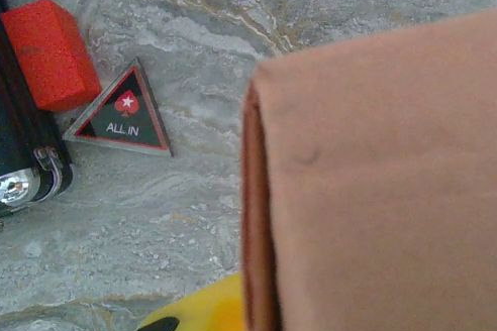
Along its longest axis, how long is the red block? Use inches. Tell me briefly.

2.5 inches, roughly.

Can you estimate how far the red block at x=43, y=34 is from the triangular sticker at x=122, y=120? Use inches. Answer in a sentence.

I get 2.6 inches.

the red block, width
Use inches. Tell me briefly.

Probably around 1.5 inches.

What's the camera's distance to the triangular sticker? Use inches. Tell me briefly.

10.0 inches from the camera.

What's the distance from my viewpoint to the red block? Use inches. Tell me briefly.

Looks like 9.1 inches.

